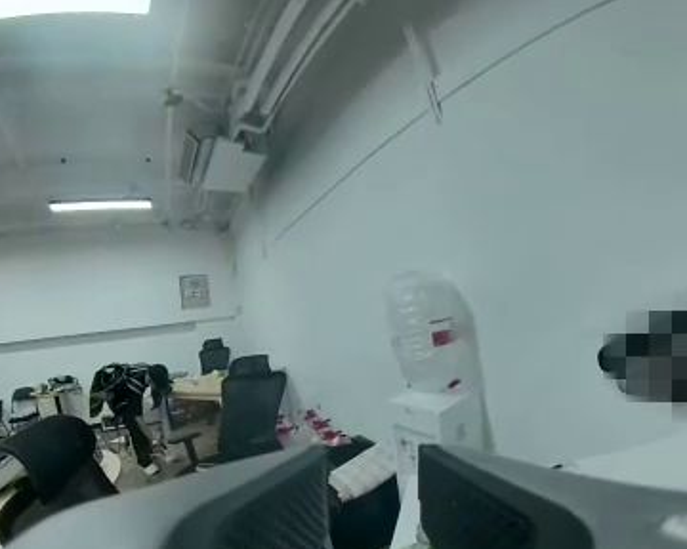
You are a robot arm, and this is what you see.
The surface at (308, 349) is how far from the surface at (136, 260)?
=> The surface at (308, 349) lies at a distance from the surface at (136, 260) of about 335 centimeters.
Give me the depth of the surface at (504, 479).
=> The camera sees the surface at (504, 479) at a depth of 5 centimeters.
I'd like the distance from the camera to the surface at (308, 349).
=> Relative to the camera, the surface at (308, 349) sits at a depth of 249 centimeters.
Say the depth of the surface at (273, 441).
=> The distance between the lens and the surface at (273, 441) is 154 centimeters.
